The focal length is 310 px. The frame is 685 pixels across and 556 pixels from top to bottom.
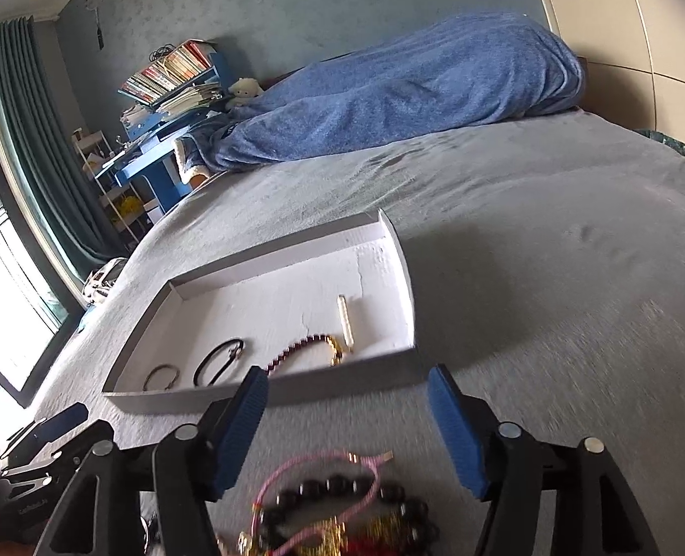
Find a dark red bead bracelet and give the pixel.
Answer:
(299, 348)

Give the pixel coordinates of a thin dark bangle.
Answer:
(162, 376)

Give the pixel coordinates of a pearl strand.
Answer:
(345, 321)

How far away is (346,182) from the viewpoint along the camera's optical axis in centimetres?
53.8

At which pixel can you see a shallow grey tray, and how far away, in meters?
[349,386], 0.180 meters

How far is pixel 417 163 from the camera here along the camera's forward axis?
0.531 metres

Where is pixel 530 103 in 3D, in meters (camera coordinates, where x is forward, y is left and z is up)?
(0.632, -0.518, 0.497)

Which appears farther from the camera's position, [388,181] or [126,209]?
[126,209]

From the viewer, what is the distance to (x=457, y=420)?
82 millimetres

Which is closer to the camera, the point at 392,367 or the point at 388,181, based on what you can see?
the point at 392,367

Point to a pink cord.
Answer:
[319, 473]

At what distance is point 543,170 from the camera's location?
1.249 ft

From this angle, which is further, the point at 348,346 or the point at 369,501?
the point at 348,346

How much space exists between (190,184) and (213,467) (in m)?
1.174

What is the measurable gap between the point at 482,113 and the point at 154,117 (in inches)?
68.26

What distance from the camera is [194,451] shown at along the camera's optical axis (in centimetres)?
6.4

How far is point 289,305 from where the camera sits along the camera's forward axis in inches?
11.43

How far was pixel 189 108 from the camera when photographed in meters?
1.060

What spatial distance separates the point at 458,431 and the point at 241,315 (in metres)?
0.265

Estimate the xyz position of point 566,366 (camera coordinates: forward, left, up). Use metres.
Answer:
(0.148, -0.140, -0.053)

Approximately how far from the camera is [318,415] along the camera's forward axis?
7.28 inches

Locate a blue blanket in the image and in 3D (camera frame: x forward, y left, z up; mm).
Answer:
(399, 104), at (778, -162, 504)

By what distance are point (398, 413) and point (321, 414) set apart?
0.050 meters
